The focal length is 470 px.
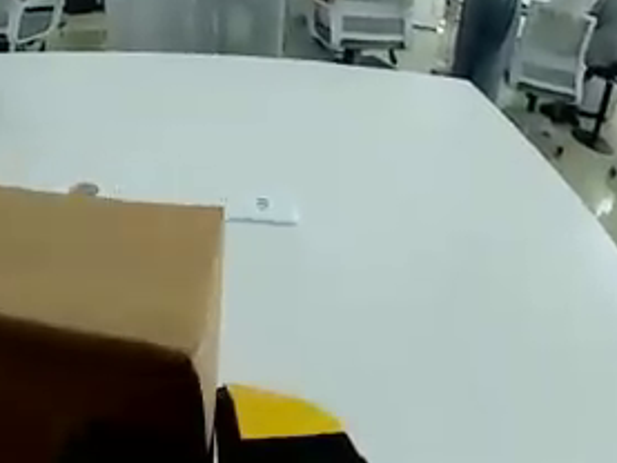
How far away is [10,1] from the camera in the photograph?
1895mm

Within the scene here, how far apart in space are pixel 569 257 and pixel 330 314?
330mm

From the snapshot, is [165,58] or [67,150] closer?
[67,150]

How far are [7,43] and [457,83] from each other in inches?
92.07

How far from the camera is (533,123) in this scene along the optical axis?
3.244 metres

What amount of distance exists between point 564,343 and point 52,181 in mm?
605

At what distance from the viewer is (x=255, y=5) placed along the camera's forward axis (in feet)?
3.658

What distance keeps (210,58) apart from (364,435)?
0.865 m

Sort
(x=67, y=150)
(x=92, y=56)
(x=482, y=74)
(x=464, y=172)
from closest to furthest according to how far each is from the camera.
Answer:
(x=67, y=150), (x=464, y=172), (x=92, y=56), (x=482, y=74)

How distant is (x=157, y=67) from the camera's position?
882 millimetres

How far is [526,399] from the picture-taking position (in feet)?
1.167

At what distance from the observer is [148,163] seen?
1.881 ft

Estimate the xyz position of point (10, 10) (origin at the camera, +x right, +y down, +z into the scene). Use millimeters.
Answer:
(-1551, -1185, 1930)

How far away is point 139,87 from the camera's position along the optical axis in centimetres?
78.7

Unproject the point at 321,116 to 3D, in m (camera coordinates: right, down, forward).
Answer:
(0.025, -0.185, 0.753)

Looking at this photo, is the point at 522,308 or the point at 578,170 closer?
the point at 522,308

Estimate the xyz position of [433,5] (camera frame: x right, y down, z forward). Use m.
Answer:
(1.514, -2.419, 4.709)

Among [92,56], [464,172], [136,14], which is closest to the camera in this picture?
[464,172]

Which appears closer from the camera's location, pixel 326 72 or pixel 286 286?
pixel 286 286

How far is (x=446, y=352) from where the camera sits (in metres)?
0.392

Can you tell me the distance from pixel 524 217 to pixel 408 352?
30.6cm

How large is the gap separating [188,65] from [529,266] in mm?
751

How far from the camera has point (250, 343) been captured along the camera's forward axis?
37.4cm
